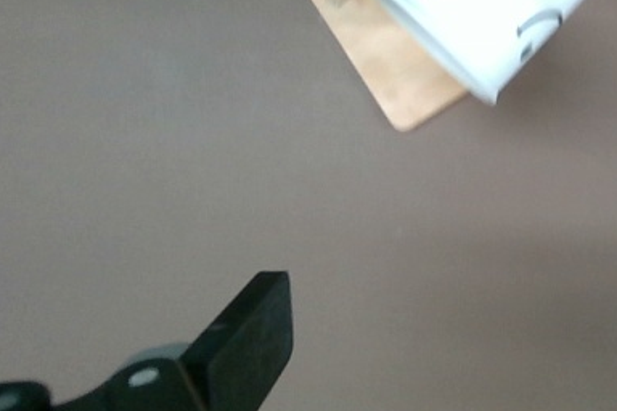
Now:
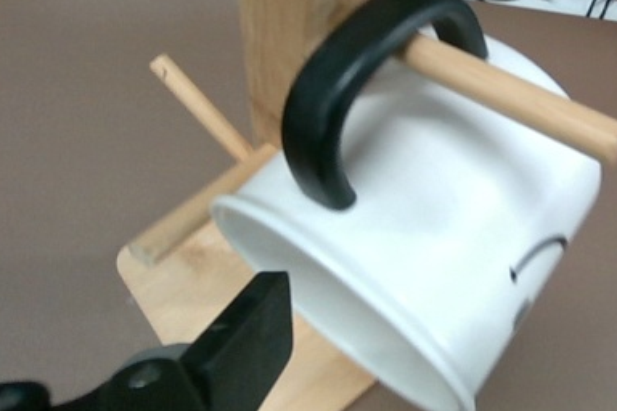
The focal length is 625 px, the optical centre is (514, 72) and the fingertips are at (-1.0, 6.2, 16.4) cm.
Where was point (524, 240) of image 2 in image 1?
[529, 13]
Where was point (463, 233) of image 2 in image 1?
[490, 8]
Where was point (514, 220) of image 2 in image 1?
[522, 1]
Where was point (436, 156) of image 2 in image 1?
out of view
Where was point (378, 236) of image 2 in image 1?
[445, 5]
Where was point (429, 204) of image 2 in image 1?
out of view
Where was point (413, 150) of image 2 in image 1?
out of view
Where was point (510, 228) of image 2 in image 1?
[519, 5]
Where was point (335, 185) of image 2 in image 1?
out of view
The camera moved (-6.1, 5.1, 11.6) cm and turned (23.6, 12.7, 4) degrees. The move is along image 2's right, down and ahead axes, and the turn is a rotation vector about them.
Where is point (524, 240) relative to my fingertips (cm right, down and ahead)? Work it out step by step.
In image 1: (529, 13)
Lens distortion: small
Without the rotation = (529, 13) rotated by (-23.6, -12.7, -4) degrees = (389, 284)
Shift in x = 389 - 524 = -135 px
Pixels from centre = 389 - 514 = -125 px
Depth = (focal length * move right - pixels from centre * move ahead) / shift = (625 * (-6.1) - (-125) * 11.6) / (-135) = (-3812.5 - (-1450)) / (-135) = -2362.5 / (-135) = 17.5 cm
Right of the camera = (x - centre x) * depth / focal length = (524 - 514) * 17.5 / 625 = 0.3 cm
Down from the camera = (y - centre y) * depth / focal length = (240 - 72) * 17.5 / 625 = 4.7 cm
From the fingertips = (right, down, depth) - fingertips = (0.3, 4.7, 17.5) - (-1.0, 6.2, 16.4) = (1.3, -1.5, 1.1) cm
Between the fingers? maybe
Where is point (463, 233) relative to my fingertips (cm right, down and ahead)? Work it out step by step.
In image 1: (490, 8)
Lens distortion: small
Without the rotation = (490, 8) rotated by (-23.6, -12.7, -4) degrees = (346, 283)
Shift in x = 346 - 463 = -117 px
Pixels from centre = 346 - 514 = -168 px
Depth = (focal length * move right - pixels from centre * move ahead) / shift = (625 * (-6.1) - (-168) * 11.6) / (-117) = (-3812.5 - (-1948.8)) / (-117) = -1863.7 / (-117) = 15.9 cm
Right of the camera = (x - centre x) * depth / focal length = (463 - 514) * 15.9 / 625 = -1.3 cm
Down from the camera = (y - centre y) * depth / focal length = (233 - 72) * 15.9 / 625 = 4.1 cm
From the fingertips = (right, down, depth) - fingertips = (-1.3, 4.1, 15.9) - (-1.0, 6.2, 16.4) = (-0.3, -2.1, -0.5) cm
Between the fingers? no
